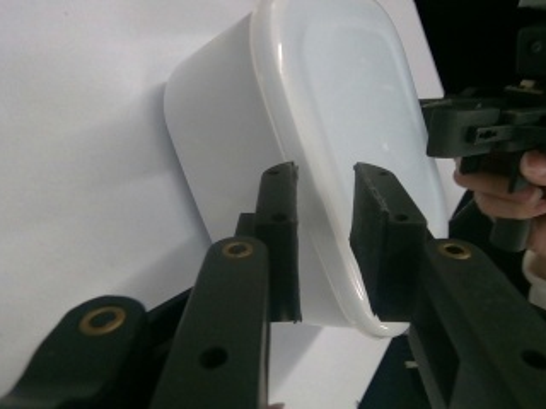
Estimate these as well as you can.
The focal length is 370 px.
### How far off is the spot at (x=159, y=198) from whoever took this picture? (Unit: inches)
5.6 inches

### Does this frame include the container?
yes

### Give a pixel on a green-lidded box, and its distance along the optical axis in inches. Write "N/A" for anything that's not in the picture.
N/A

